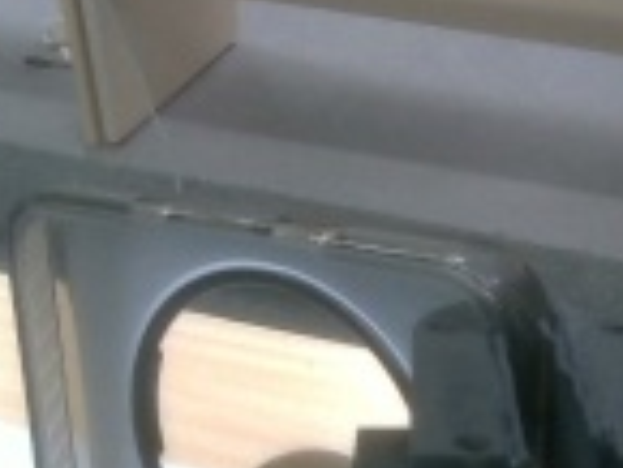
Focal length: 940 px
Query: From where this photo was taken, how far away is the spot at (406,203)? A rough figure will do. Don't use digits.
Result: One hundred seventy-two centimetres.
Query: depth from camera for the spot at (564,345)
A rough figure will do. Don't use digits.
Result: Ten centimetres.
Query: What's the distance from my viewpoint to the spot at (148,143)? A rough figure will do. Don't use digits.
Result: One hundred ninety centimetres.
Query: Does the camera see the spot at (427,2) from a shorter distance than the spot at (586,109)? Answer yes or no.
Result: Yes.
Query: What depth does the camera see the spot at (388,96) at? A rough figure will do. Don't use digits.
Result: Two hundred eight centimetres.
Query: what is distance of the spot at (354,23) to the camera
A rough figure will do. Don't use digits.
Result: Two hundred forty-three centimetres.
